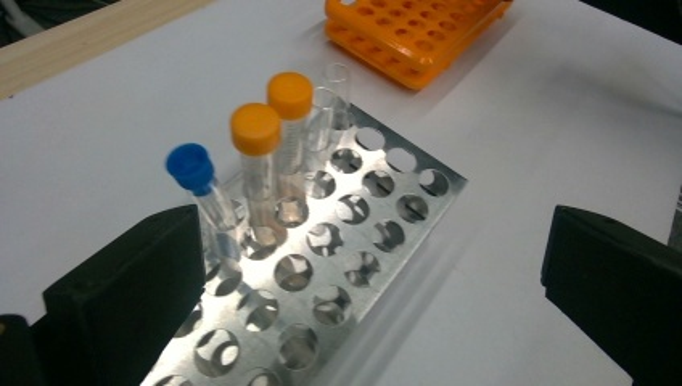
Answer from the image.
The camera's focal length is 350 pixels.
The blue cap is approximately 1.8 centimeters in width.
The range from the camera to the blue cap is 13.4 centimeters.
